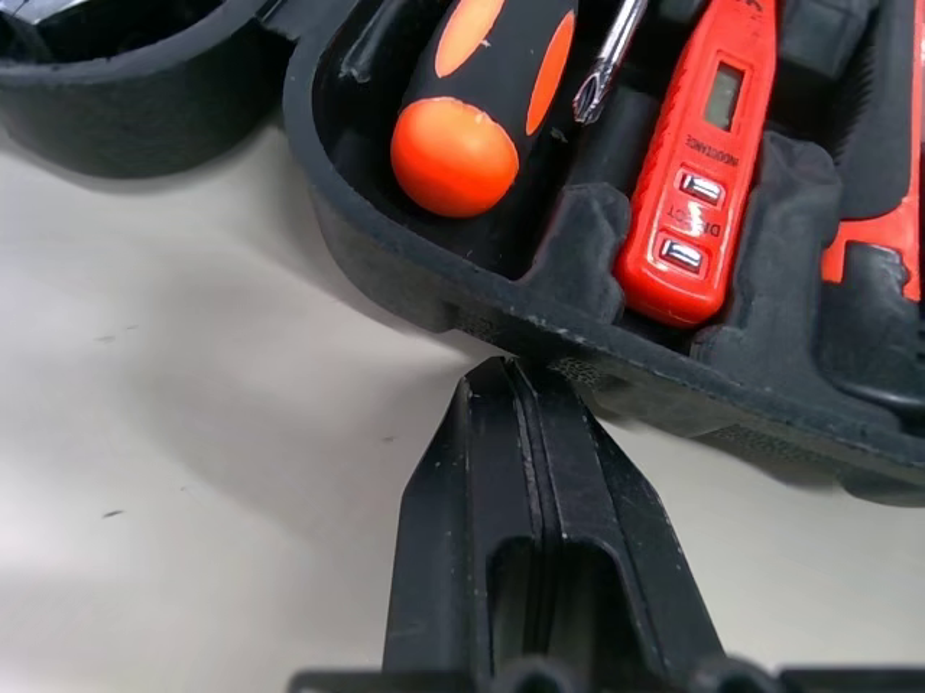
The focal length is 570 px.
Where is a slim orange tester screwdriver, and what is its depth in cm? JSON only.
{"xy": [675, 260], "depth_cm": 9.0}
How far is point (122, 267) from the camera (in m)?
0.100
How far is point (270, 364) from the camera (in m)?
0.099
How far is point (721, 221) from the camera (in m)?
0.095
